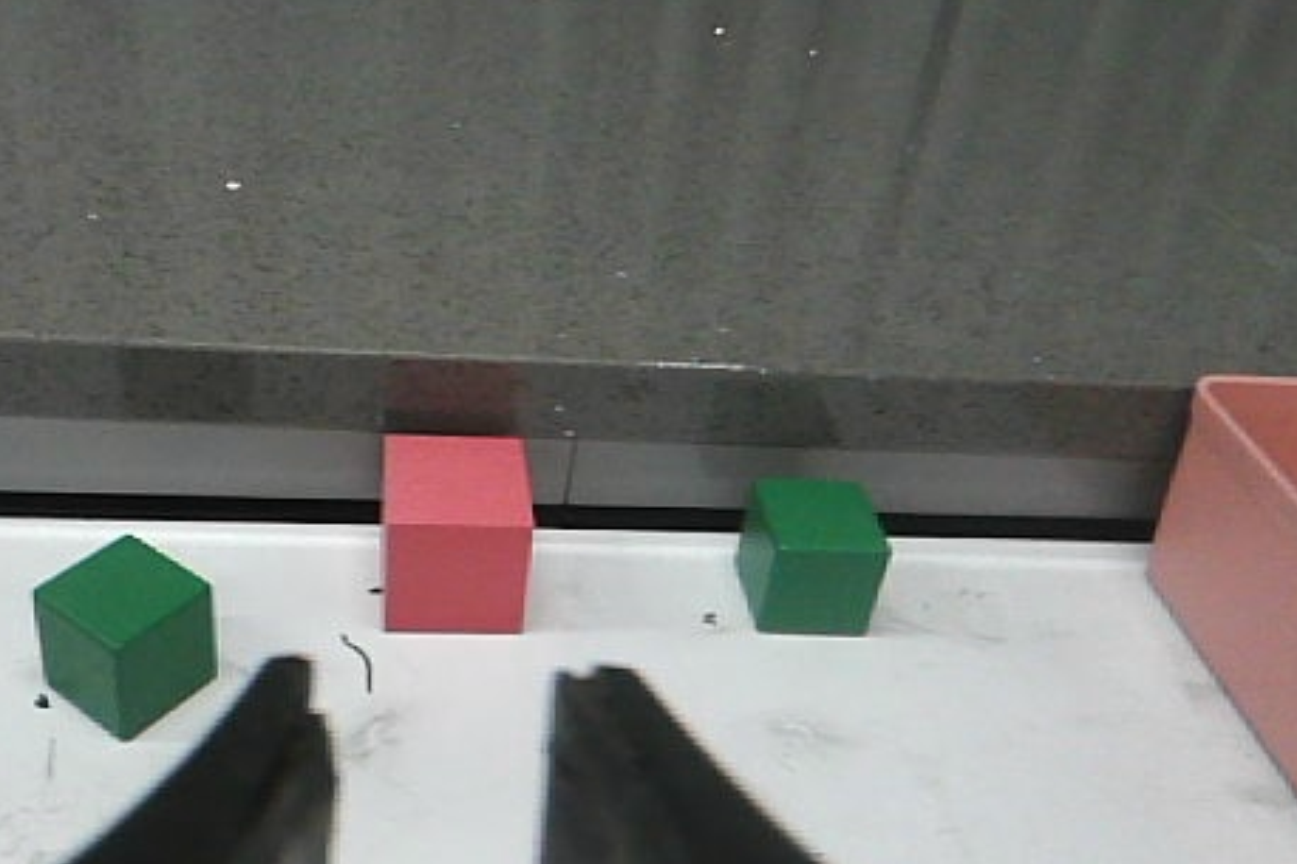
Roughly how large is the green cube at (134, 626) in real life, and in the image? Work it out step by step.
Physical span ≈ 7.2 cm
Opposite edges: (52, 684), (203, 579)
Apparent span = sqrt((203 - 52)^2 + (684 - 579)^2) = 184 px
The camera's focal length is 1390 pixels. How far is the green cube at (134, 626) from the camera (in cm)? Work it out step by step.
Depth = focal length * physical span / apparent span = 1390 * 7.2 / 184 = 54.4 cm
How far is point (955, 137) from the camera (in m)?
0.828
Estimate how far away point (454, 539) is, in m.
0.553
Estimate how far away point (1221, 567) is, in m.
0.586
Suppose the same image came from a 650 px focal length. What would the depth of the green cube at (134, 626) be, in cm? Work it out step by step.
Depth = focal length * physical span / apparent span = 650 * 7.2 / 184 = 25.4 cm
